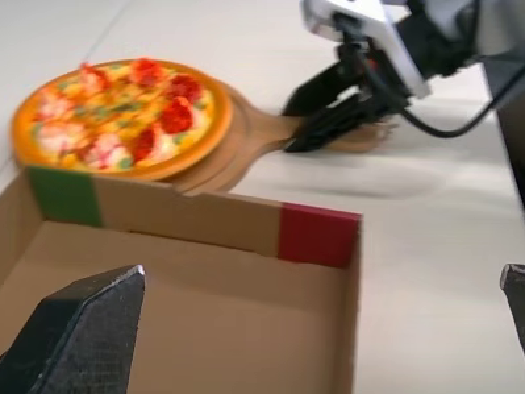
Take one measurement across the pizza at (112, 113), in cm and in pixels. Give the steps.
Physical size ≈ 15.8 cm
Opposite edges: (23, 105), (227, 125)
Size in pixels = √((227 − 23)² + (125 − 105)²) = 205 px
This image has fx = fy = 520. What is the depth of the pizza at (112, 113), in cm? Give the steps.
Distance from the camera = focal length × physical size / size in pixels = 520 × 15.8 / 205 = 40.1 cm
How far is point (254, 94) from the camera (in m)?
0.46
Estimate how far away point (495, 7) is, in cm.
31.7
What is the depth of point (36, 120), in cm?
38.6
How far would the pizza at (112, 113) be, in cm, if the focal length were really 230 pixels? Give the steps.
Distance from the camera = focal length × physical size / size in pixels = 230 × 15.8 / 205 = 17.7 cm
